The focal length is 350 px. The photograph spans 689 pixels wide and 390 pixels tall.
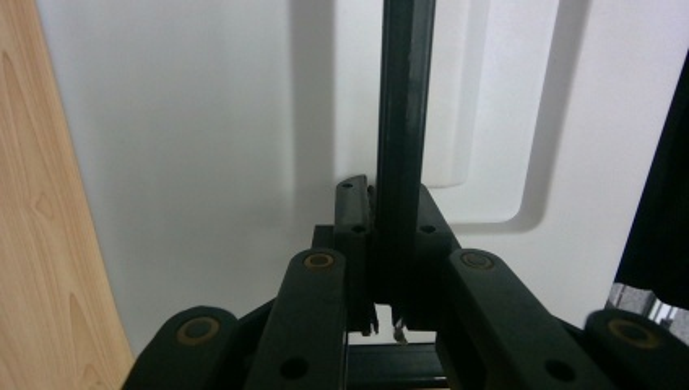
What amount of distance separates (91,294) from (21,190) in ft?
0.30

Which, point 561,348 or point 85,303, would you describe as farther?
point 85,303

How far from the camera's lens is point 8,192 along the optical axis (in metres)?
0.25

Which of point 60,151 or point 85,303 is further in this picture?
point 85,303

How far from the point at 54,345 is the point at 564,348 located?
382mm

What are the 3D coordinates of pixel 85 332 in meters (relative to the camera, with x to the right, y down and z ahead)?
(-0.216, 0.114, 0.291)

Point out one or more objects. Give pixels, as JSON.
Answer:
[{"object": "pale lid", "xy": [202, 163]}]

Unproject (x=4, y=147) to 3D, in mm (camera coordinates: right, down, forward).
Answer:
(-230, -33, 237)

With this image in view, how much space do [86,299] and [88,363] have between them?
66mm

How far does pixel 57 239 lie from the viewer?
0.860 feet

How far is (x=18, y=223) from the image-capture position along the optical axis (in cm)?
25.6

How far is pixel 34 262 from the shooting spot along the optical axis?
26.7cm

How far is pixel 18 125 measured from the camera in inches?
9.15

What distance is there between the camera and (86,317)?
0.29m

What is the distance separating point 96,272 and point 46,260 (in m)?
0.04

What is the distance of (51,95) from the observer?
8.96 inches

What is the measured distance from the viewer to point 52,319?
0.938 ft
